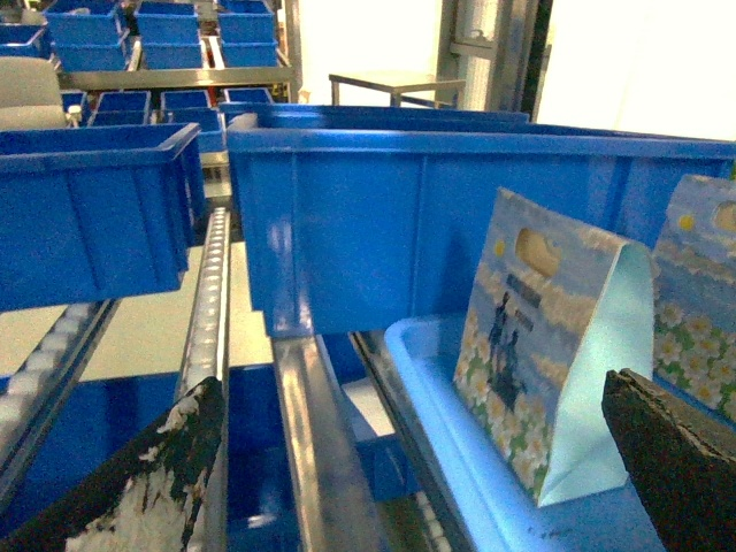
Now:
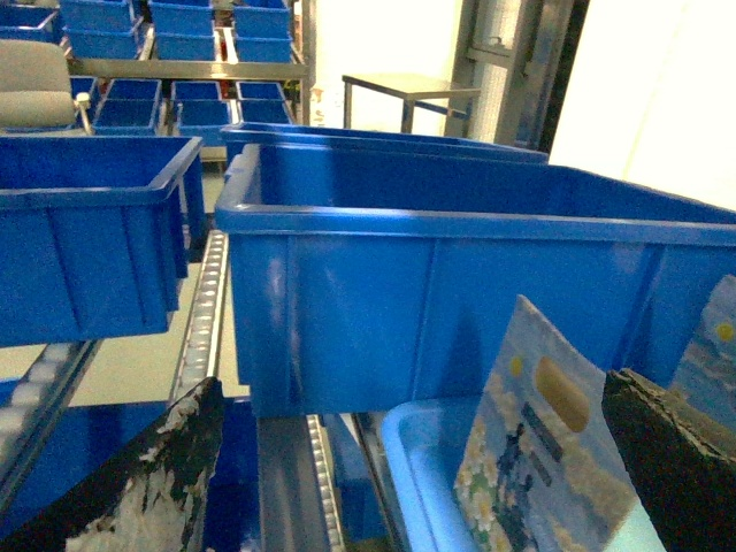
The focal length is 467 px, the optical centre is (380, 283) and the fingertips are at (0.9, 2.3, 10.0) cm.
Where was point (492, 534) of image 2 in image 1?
[488, 402]
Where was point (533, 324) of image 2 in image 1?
[510, 206]
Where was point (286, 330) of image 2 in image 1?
[294, 248]
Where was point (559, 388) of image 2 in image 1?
[535, 248]
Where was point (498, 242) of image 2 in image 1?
[479, 158]
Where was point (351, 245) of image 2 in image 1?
[348, 165]
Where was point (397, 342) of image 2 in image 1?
[395, 259]
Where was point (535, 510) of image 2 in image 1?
[521, 356]
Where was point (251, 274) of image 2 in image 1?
[259, 193]
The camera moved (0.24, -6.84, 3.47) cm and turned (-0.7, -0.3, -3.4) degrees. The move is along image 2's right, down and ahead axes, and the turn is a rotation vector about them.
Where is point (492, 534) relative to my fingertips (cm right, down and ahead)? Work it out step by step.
Match in image 1: (488, 402)
Lens distortion: small
With the camera's turn undone = (488, 402) rotated by (0.7, 0.3, 3.4) degrees = (483, 402)
Parallax in y = 402 - 534 = -132 px
Pixels from centre = 402 - 283 = 119 px
Depth = (focal length × move down - pixels from centre × move ahead) / parallax = (467 × (-6.84) - 119 × 3.47) / (-132) = (-3194.28 - 412.93) / (-132) = -3607.21 / (-132) = 27.3 cm
Right of the camera ≈ 6.7 cm
Down from the camera ≈ 14.9 cm
Offset = (right, down, depth) - fingertips = (6.7, 14.9, 27.3) - (0.9, 2.3, 10.0) = (5.8, 12.6, 17.3) cm
Between the fingers? no
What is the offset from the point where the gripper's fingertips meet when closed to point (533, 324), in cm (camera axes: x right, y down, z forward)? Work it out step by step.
Match in image 1: (510, 206)
Lens distortion: small
With the camera's turn undone = (510, 206) rotated by (0.7, 0.3, 3.4) degrees = (517, 208)
Parallax in y = 208 - 324 = -116 px
Pixels from centre = 208 - 283 = -75 px
Depth = (focal length × move down - pixels from centre × move ahead) / parallax = (467 × (-6.84) - (-75) × 3.47) / (-116) = (-3194.28 - (-260.25)) / (-116) = -2934.03 / (-116) = 25.3 cm
Right of the camera = (x - centre x) × depth / focal length = (533 - 380) × 25.3 / 467 = 8.3 cm
Down from the camera = (y - centre y) × depth / focal length = (324 - 283) × 25.3 / 467 = 2.2 cm
Offset = (right, down, depth) - fingertips = (8.3, 2.2, 25.3) - (0.9, 2.3, 10.0) = (7.4, -0.1, 15.3) cm
Between the fingers? no
